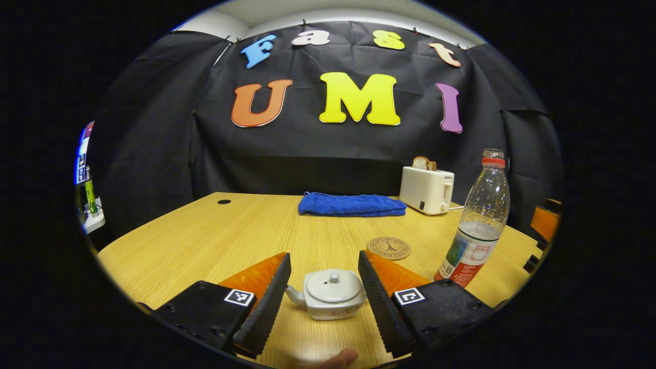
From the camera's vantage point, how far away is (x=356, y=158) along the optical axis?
61.2 centimetres

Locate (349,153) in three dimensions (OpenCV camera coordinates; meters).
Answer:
(0.089, -0.140, 0.612)

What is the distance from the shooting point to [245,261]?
0.221 metres

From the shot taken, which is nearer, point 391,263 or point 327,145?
point 391,263

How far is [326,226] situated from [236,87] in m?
0.852

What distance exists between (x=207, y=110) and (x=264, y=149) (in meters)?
0.453

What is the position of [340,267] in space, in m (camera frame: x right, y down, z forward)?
(0.023, 0.149, 0.232)

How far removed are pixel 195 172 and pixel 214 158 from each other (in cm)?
14.8

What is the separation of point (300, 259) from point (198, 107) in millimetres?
955

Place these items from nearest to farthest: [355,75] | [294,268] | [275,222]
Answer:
1. [294,268]
2. [275,222]
3. [355,75]

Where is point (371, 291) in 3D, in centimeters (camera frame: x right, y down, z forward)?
(3.2, 8.5, 9.0)

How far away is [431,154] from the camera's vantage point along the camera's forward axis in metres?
0.588

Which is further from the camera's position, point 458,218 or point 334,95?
point 334,95

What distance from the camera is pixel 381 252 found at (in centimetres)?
26.8

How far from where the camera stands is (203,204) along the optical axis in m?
0.470

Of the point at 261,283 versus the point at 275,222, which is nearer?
the point at 261,283

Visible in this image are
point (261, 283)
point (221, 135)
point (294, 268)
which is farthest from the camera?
point (221, 135)

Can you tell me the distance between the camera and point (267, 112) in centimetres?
61.7

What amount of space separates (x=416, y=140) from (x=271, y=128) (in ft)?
1.985

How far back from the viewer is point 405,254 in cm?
25.5

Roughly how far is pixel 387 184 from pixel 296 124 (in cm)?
46.2

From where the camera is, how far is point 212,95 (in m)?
0.587

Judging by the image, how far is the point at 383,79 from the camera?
547 mm
